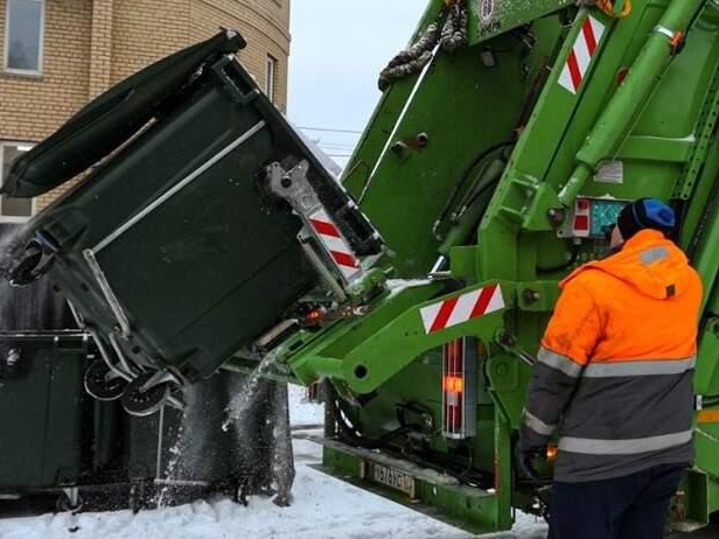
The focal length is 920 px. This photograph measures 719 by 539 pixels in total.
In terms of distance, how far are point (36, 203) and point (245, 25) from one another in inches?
143

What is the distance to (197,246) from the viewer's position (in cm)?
328

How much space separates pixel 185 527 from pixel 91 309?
2.28 m

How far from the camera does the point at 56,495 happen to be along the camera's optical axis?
17.9 ft

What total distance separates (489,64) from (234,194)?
1981 millimetres

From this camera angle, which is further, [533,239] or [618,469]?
[533,239]

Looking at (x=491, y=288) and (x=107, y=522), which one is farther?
(x=107, y=522)

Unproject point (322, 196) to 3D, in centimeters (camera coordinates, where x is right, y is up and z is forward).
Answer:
(-13, 27, 340)

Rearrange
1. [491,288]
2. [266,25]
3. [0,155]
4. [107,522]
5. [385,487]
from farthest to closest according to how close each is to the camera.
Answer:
[266,25]
[0,155]
[107,522]
[385,487]
[491,288]

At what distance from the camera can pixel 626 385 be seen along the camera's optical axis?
2704 millimetres

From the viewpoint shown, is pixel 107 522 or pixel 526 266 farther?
pixel 107 522

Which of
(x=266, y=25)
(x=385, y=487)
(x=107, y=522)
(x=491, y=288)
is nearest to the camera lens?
(x=491, y=288)

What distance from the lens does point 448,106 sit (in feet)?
15.6

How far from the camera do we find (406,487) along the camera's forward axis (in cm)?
390

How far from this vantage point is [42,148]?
317cm

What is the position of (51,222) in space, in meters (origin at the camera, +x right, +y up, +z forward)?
(-1.03, 0.16, 3.14)

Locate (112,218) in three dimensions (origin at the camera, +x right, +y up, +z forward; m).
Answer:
(-0.84, 0.17, 3.18)

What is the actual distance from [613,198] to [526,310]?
57 centimetres

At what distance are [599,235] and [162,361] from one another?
169 cm

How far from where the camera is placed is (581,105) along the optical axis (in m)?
3.47

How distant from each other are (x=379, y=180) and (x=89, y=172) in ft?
5.82

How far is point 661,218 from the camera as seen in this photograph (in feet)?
9.29

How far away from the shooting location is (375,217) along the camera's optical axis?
4762 millimetres
